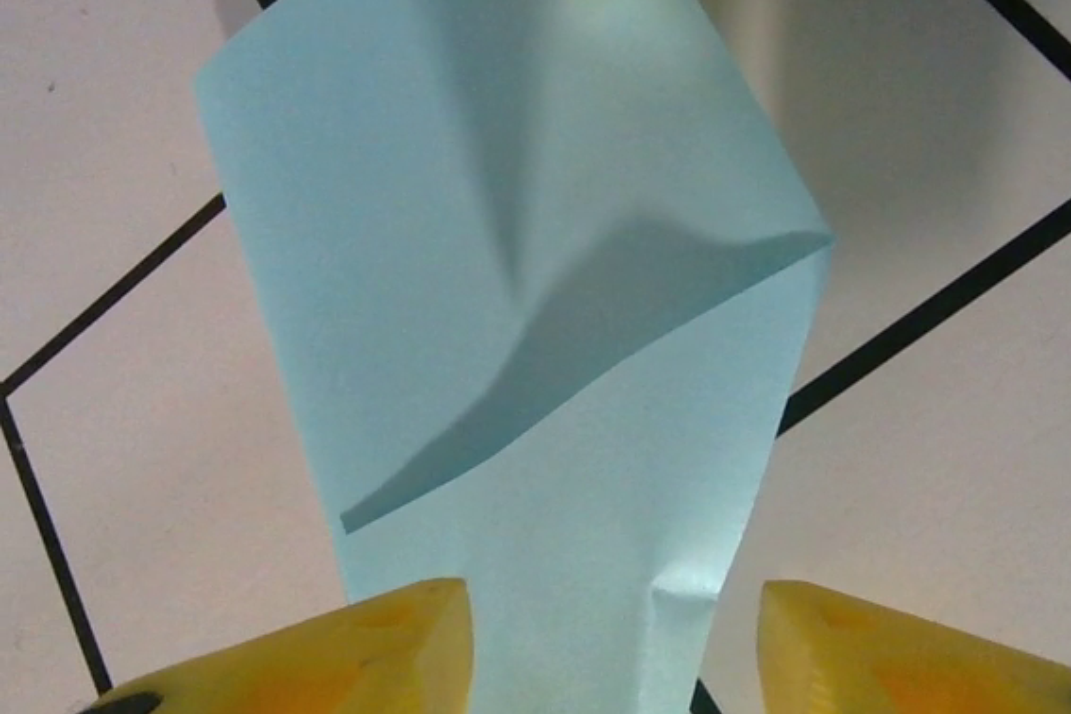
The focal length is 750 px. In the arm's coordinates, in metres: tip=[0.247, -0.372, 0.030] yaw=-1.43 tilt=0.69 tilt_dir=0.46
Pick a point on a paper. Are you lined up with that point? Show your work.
Paper: at (535, 237)
Where the gripper would land if it went straight down: (641, 596)
Error right in the picture ≈ -0.017 m
Error up in the picture ≈ 0.057 m
Picture right, in the arm's axes = (cos(yaw), sin(yaw)) = (cos(-1.43), sin(-1.43)) = (0.140, -0.990)
Picture up, in the arm's axes = (-sin(yaw), cos(yaw)) = (0.990, 0.140)
Move = error right × picture right + error up × picture up = -0.017 × (0.140, -0.990) + 0.057 × (0.990, 0.140) = (0.054, 0.025) m
New position = tip + move = (0.247, -0.372) + (0.054, 0.025) = (0.301, -0.347) m
Distance to move = √(0.054² + 0.025²) = 0.060 m
Lined up (within 0.02 m)? 0.060 ≥ 0.02, so no
